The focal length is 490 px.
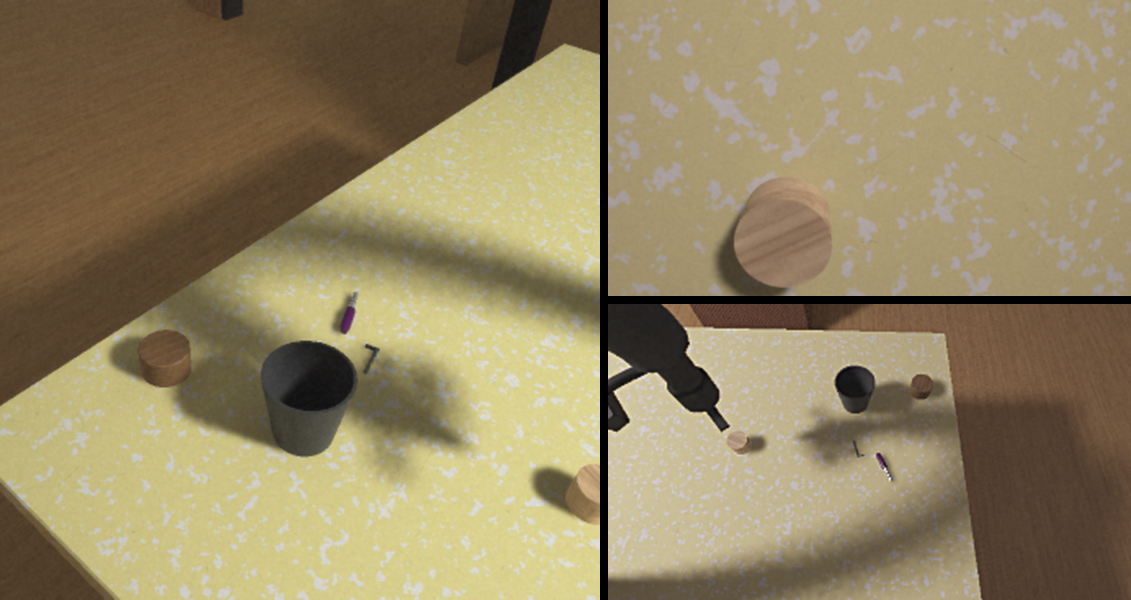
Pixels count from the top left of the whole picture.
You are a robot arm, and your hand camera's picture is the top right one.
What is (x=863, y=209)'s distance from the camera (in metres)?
0.229

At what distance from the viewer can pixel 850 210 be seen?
228mm

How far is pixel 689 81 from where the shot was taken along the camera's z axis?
206mm

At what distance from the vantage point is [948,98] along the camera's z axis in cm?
22.0

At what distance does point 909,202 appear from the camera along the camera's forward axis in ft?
0.755

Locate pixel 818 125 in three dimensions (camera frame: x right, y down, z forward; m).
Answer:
(-0.022, -0.010, 0.217)

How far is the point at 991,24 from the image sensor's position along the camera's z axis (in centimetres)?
21.3

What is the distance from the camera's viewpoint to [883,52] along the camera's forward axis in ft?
0.694

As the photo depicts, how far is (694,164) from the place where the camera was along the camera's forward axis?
215 millimetres

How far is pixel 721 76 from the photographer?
207mm
